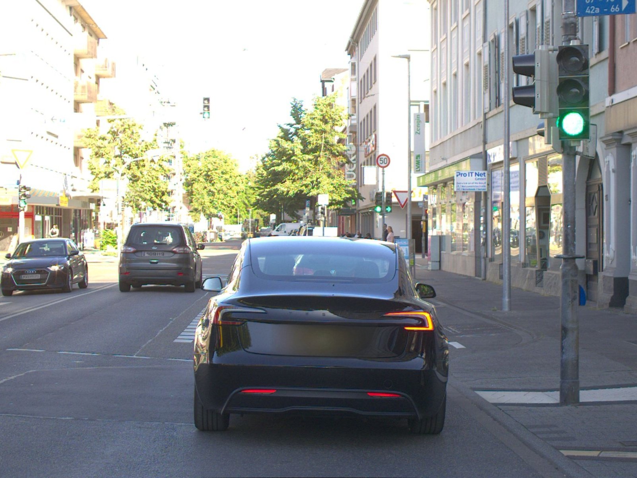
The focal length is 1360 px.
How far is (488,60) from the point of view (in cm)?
4336

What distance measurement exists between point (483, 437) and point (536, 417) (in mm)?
1117

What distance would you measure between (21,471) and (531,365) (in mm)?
8245

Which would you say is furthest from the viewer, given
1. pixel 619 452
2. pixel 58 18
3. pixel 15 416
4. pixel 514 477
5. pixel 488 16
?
pixel 58 18

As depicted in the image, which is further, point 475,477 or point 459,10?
point 459,10

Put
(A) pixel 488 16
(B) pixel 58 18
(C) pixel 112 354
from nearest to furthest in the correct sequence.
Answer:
(C) pixel 112 354 → (A) pixel 488 16 → (B) pixel 58 18

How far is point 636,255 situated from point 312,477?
17.8 metres

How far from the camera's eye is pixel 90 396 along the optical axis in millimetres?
12382

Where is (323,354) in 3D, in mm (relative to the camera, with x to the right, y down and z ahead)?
(33, 754, 8963)

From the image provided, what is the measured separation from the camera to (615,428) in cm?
1075

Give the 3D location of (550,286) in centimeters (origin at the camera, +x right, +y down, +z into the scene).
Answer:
(561, 115, 3307)

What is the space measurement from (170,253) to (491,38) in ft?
49.1

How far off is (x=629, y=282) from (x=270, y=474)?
57.9 ft

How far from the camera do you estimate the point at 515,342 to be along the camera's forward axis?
1925 centimetres

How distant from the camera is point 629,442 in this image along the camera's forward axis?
9956mm

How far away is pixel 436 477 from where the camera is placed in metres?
8.62

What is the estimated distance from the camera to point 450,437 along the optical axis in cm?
952

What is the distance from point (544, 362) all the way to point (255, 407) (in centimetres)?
769

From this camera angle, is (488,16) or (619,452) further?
(488,16)

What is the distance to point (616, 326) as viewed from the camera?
21.1 meters

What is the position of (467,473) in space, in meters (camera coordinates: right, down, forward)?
(0.96, 1.49, 8.79)

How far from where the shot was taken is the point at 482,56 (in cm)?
4430

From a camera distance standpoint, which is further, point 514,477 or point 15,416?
point 15,416
